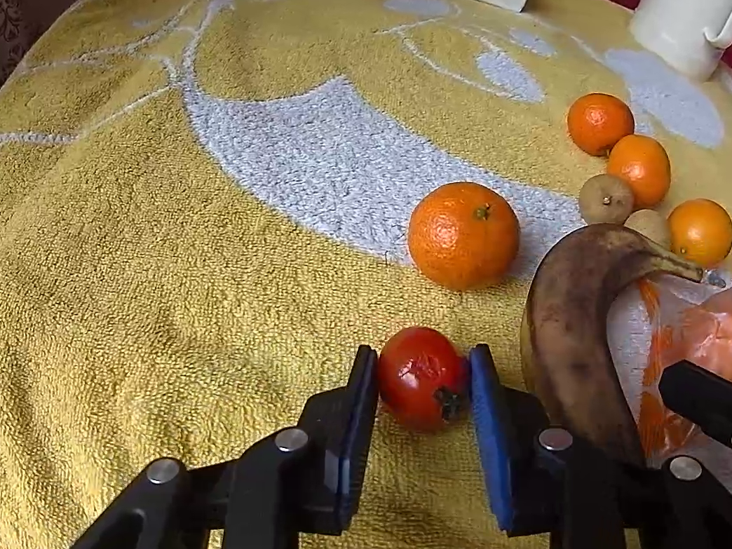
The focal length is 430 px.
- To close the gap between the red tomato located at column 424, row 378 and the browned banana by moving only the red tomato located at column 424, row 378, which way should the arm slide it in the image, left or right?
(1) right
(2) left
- 1
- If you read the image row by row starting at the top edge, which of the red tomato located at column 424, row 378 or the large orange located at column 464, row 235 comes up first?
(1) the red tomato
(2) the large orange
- 2
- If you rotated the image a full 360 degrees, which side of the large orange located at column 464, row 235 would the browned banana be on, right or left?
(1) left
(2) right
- 2
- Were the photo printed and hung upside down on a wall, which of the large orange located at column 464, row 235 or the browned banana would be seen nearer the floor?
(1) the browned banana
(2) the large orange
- 2
